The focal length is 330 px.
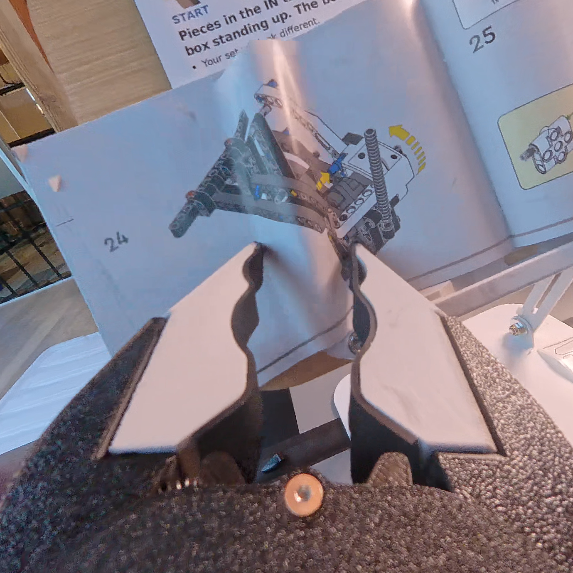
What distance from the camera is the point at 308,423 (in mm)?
317

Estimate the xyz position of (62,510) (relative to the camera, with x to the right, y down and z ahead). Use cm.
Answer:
(-3.5, 3.6, 5.7)

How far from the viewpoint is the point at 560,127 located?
0.135 m

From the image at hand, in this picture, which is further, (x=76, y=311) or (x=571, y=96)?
(x=76, y=311)

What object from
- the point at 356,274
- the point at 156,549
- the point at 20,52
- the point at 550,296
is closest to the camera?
the point at 156,549

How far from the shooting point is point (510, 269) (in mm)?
138

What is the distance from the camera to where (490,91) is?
137mm

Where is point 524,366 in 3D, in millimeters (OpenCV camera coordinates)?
(207, 69, 273)

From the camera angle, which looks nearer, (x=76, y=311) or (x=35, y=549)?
(x=35, y=549)

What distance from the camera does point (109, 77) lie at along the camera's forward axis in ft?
0.486

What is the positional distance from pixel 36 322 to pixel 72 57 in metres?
3.424

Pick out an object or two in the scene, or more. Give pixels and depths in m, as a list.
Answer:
- white metal stand (529, 269): 0.137 m

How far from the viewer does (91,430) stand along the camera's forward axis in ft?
0.226

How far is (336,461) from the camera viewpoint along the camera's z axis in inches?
10.85

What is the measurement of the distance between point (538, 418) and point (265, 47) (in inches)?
6.03

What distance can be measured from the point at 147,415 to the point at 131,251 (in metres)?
0.097

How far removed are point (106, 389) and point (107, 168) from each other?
0.106 m

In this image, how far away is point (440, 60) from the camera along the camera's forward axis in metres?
0.137
